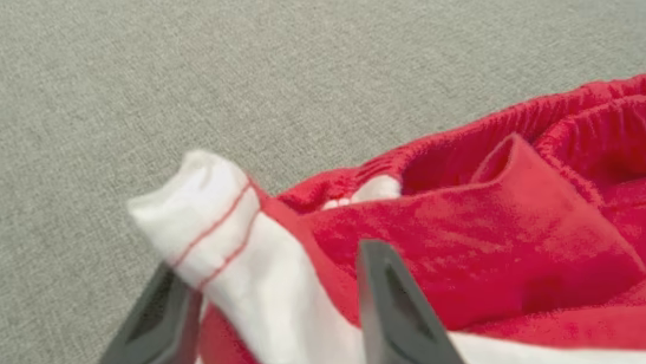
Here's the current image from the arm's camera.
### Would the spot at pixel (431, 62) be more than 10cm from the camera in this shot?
Yes.

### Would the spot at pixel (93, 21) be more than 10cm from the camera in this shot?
Yes.

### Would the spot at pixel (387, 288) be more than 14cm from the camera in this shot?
No.

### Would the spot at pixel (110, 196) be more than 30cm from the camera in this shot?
No.

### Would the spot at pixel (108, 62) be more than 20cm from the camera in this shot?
Yes.

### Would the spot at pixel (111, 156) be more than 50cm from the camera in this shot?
No.

